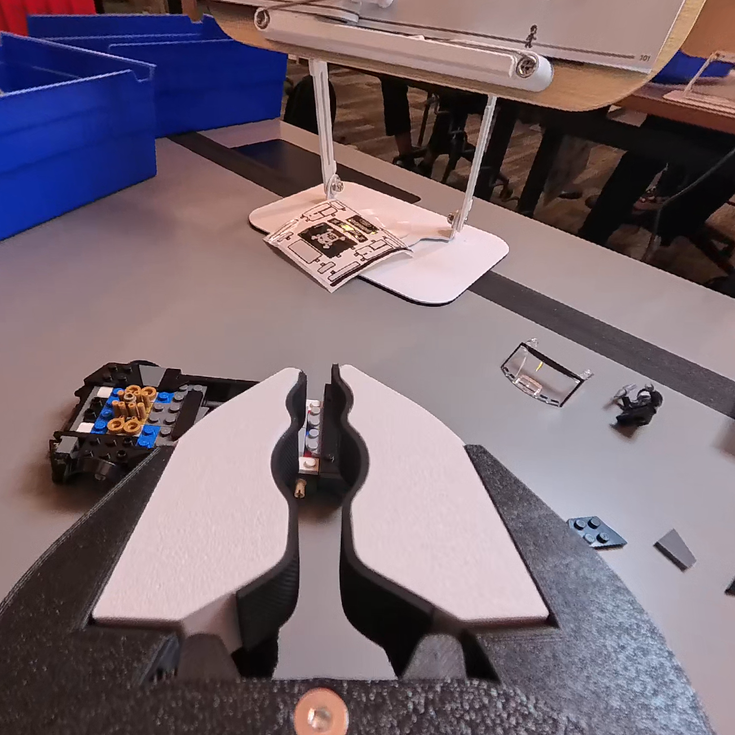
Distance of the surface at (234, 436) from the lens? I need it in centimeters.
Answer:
about 9.4 cm
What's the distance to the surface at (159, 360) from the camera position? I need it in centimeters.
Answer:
about 28.4 cm
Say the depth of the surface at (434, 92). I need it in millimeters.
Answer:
about 1753 mm
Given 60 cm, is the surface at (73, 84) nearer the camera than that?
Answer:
yes
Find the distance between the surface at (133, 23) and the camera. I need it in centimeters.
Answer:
about 68.8 cm
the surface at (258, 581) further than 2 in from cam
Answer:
yes
